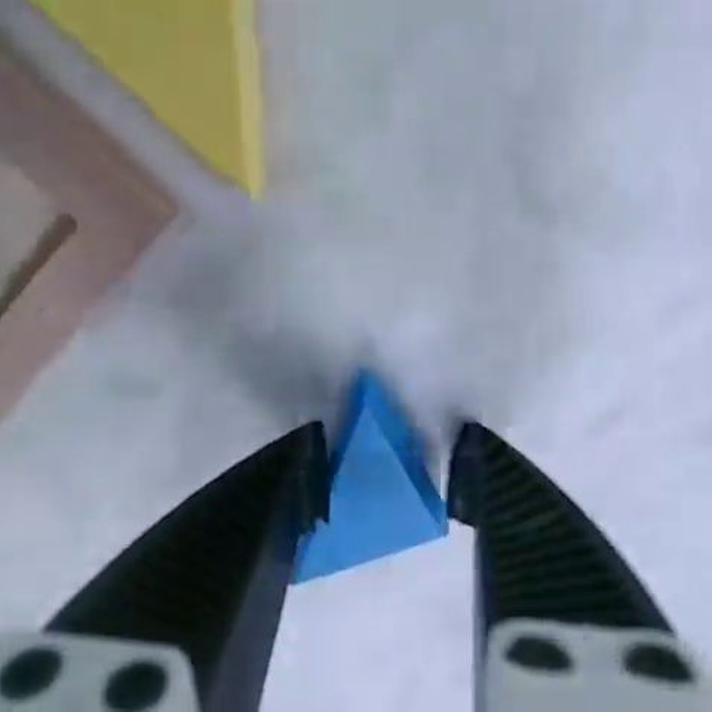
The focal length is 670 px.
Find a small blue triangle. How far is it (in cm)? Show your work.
Location: (386, 508)
Edge pixels: (334, 478), (445, 516)
Apparent size = √((445 − 334)² + (516 − 478)²) = 117 px
True size ≈ 2.2 cm
Distance = focal length × true size ÷ apparent size = 670 × 2.2 ÷ 117 = 12.6 cm
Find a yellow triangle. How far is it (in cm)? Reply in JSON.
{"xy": [186, 55], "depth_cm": 9.0}
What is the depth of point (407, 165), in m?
0.103
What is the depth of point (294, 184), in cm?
10.5
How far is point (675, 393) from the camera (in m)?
0.118
